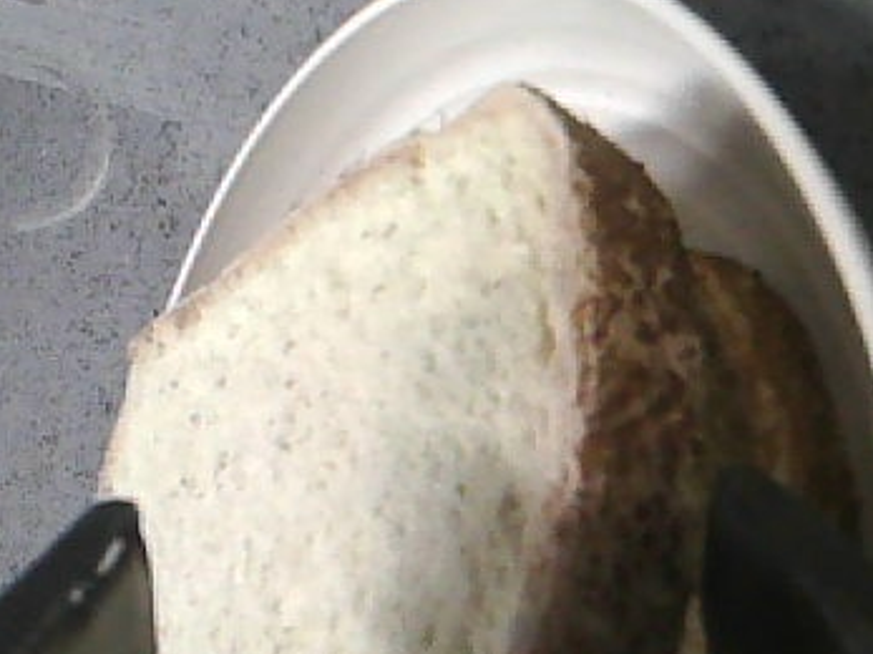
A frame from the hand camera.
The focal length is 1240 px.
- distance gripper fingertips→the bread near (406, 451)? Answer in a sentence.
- Right now, the bread near (406, 451) is 0.032 m from the gripper tips.
